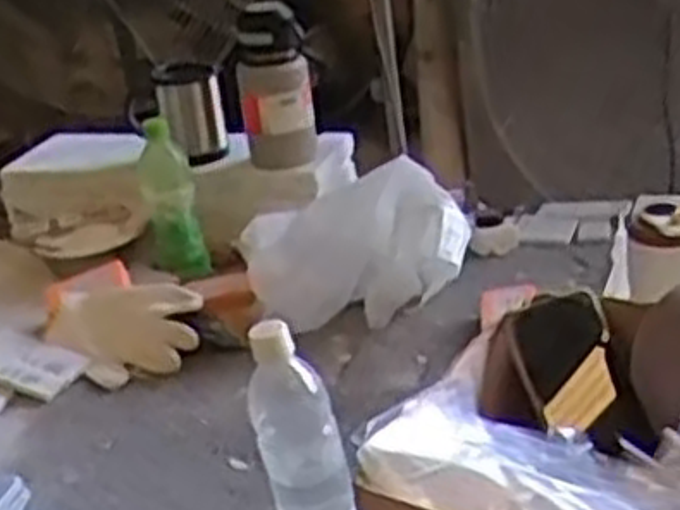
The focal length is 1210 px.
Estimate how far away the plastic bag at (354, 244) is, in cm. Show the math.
Edges: (257, 299), (462, 212)
Actual span ≈ 25.0 cm
Span in the image = sqrt((462 - 257)^2 + (299 - 212)^2) = 223 px
Distance = focal length * actual span / span in the image = 1210 * 25.0 / 223 = 135.7 cm
